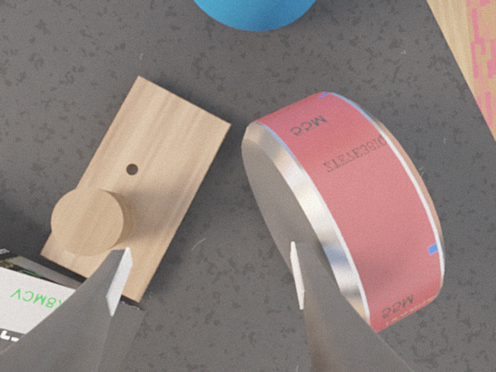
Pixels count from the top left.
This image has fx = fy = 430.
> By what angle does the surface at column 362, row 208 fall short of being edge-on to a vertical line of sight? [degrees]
82
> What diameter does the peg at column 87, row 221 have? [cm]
2
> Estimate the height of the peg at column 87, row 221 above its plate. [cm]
4
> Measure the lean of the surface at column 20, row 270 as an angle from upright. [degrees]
1
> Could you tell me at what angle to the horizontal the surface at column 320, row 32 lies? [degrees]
0
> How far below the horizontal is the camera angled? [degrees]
81
